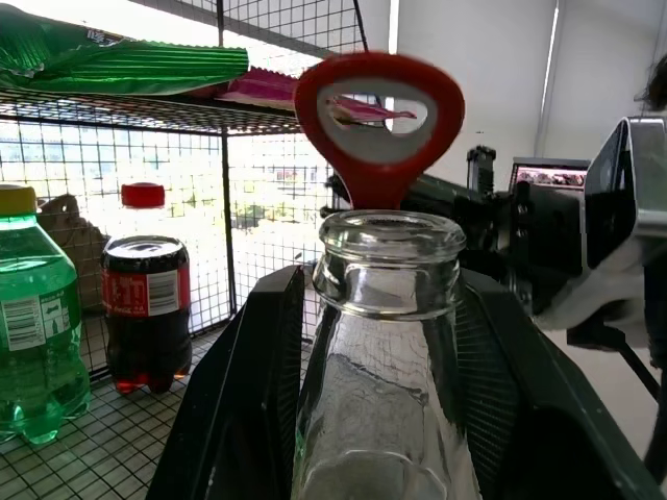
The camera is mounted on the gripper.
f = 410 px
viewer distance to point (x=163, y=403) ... 306 millimetres
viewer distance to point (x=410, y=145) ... 94 millimetres
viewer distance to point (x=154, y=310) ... 291 millimetres
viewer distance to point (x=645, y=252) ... 122 millimetres
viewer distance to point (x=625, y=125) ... 120 millimetres
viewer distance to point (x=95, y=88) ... 127 millimetres
